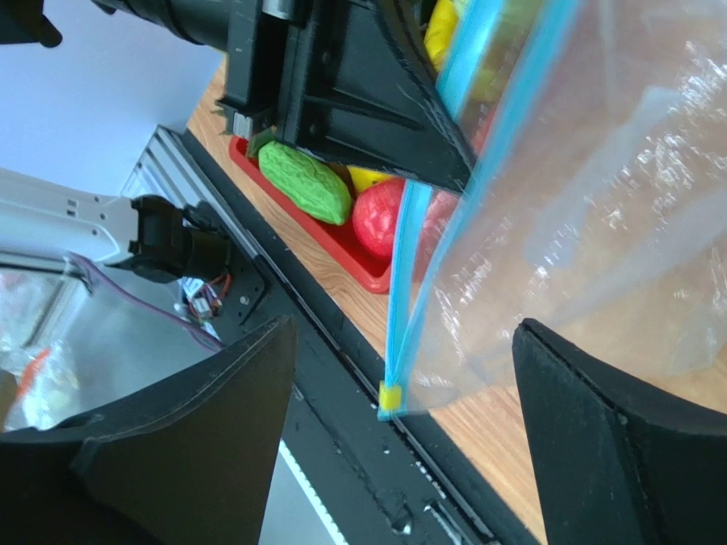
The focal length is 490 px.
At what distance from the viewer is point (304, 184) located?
0.463m

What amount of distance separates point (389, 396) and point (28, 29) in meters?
0.225

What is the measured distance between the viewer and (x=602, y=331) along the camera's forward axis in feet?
1.198

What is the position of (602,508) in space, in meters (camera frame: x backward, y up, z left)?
(-0.077, -0.039, -0.039)

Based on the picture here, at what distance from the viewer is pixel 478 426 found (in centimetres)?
42.1

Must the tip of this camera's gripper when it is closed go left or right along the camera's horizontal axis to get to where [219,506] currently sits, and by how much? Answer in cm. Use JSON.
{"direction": "left", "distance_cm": 3.8}

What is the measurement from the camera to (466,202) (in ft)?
0.691

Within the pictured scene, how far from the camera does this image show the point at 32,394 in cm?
84.0

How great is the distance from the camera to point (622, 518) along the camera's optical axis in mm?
70

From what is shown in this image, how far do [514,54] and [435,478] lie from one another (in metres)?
0.372

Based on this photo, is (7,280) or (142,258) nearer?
(142,258)

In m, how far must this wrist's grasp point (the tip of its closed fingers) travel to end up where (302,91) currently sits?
0.103

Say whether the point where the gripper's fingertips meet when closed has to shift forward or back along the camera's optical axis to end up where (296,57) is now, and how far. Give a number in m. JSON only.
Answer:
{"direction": "forward", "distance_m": 0.037}

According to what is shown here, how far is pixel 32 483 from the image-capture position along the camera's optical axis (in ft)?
0.173

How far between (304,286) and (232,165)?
22.7cm

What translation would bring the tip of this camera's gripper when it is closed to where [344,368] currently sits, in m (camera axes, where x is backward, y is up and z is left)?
(-0.372, -0.085, 0.030)

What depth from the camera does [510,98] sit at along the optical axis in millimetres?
195

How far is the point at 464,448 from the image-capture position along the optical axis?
0.427m

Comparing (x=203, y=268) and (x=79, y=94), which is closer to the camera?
(x=203, y=268)

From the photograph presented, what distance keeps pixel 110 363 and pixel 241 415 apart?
31.85 inches

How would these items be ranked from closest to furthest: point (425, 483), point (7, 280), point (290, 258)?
point (425, 483)
point (290, 258)
point (7, 280)

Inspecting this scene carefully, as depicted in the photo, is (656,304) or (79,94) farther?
(79,94)

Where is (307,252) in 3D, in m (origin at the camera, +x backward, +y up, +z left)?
(-0.584, 0.024, 0.064)

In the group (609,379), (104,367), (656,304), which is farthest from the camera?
(104,367)

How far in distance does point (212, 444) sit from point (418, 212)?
0.159 m

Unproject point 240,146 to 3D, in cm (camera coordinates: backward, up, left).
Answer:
(-56.3, 14.2, 13.8)

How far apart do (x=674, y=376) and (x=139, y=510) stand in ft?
1.224
